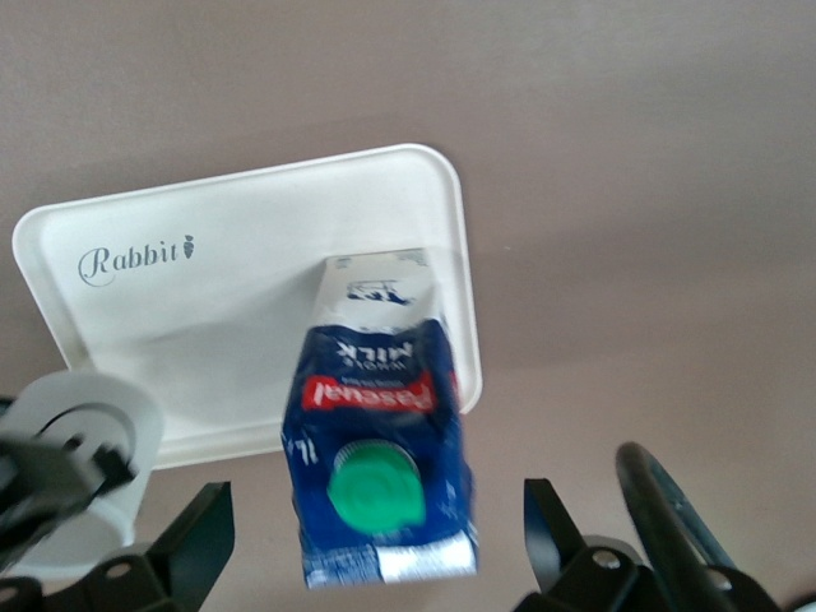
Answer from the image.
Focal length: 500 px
Prompt: the milk vs the tray, which is further away
Response: tray

Prompt: Would the milk go between two walls 10 cm apart? Write 1 for yes and 0 for no.
Response: 1

Prompt: Using depth, how far is the tray near (231,320) from the milk near (376,446) in centimetres?
Response: 23.0

